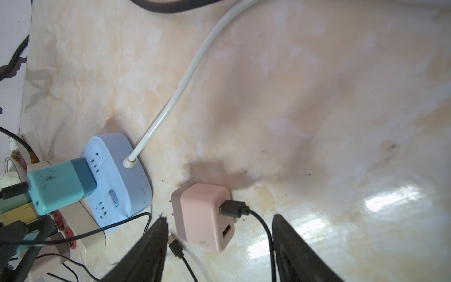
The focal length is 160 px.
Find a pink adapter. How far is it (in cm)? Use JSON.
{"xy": [203, 214], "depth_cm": 12.2}
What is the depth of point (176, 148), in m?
0.162
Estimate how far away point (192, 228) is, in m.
0.129
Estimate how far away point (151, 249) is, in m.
0.074
